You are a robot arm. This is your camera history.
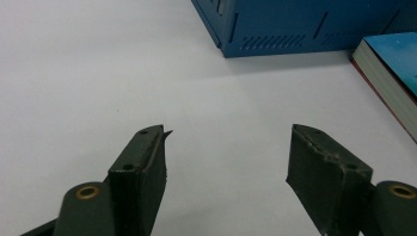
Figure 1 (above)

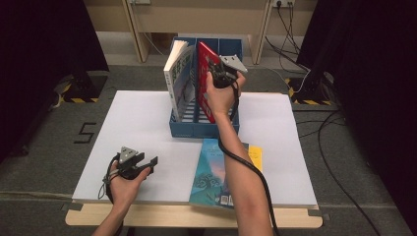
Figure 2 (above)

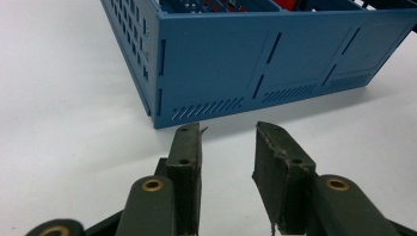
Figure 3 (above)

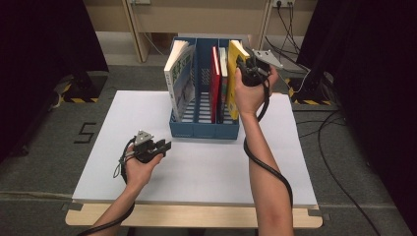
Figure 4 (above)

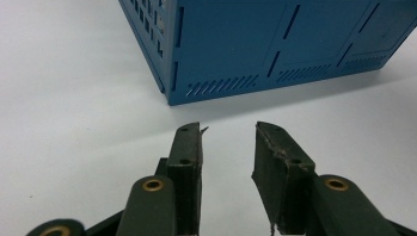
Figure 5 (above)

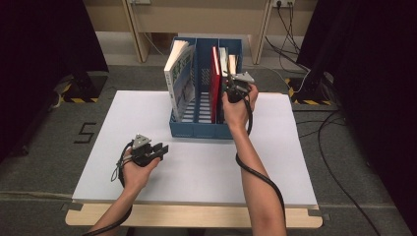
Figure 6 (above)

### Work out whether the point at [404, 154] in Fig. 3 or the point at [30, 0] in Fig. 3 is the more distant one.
The point at [30, 0] in Fig. 3 is more distant.

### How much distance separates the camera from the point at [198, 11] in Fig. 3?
11.1 in from the camera.

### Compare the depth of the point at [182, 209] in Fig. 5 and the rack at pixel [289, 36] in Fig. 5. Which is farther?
The rack at pixel [289, 36] in Fig. 5 is further away.

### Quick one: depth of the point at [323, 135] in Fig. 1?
I'd say 3.6 in.

